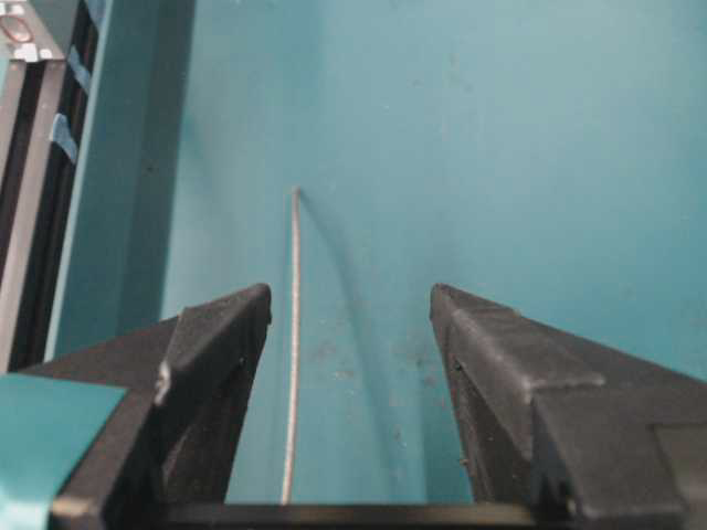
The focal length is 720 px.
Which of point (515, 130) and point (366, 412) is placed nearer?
point (366, 412)

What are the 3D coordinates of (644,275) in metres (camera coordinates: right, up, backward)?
(0.096, 0.000, -0.233)

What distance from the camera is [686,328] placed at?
227 mm

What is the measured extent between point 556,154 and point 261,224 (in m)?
0.11

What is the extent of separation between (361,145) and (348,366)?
0.08 metres

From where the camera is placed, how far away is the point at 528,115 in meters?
0.26

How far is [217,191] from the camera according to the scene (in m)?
0.25

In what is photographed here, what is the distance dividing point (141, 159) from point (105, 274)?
44mm

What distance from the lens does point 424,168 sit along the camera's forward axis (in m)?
0.25

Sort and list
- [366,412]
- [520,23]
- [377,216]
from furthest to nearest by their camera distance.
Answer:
[520,23] > [377,216] > [366,412]

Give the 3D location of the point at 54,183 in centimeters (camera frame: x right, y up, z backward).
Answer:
(-8.8, 2.7, -21.5)

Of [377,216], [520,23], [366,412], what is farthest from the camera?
[520,23]

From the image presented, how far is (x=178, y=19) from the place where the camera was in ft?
0.91

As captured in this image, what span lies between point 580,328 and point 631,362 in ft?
0.47

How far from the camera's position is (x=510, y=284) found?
23.4 centimetres

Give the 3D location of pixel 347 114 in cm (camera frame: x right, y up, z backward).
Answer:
(-0.1, 5.8, -25.9)

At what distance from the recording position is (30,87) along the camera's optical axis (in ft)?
0.74

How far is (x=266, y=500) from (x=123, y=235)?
101 mm

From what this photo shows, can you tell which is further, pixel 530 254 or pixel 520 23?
pixel 520 23

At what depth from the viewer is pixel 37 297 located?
20.6cm

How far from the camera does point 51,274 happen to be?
21.2 cm

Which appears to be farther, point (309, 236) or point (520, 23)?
point (520, 23)
